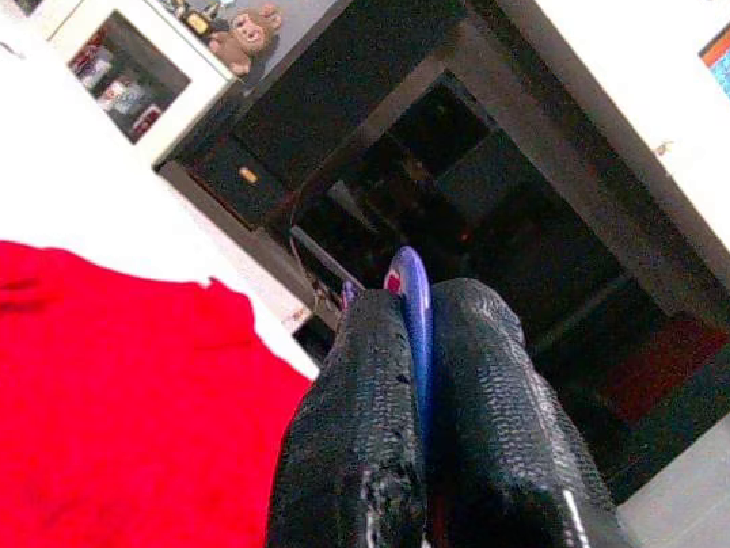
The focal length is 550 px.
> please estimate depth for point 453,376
6.9 centimeters
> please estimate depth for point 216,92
131.3 centimeters
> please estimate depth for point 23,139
56.3 centimeters
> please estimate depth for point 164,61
129.9 centimeters
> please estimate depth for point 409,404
6.3 centimeters
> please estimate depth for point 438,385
7.1 centimeters
